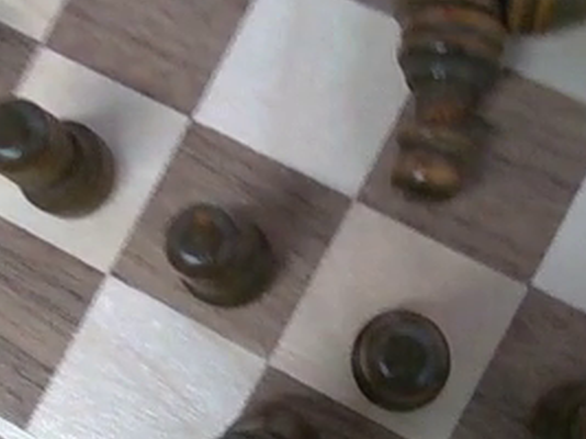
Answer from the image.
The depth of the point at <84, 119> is 14.7 centimeters.
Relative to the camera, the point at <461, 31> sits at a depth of 12.8 centimeters.
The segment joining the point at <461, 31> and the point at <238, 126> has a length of 3.9 centimeters.
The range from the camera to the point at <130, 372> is 13.9 centimeters.
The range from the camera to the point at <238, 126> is 14.4 centimeters.
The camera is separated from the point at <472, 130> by 14.0 centimeters.
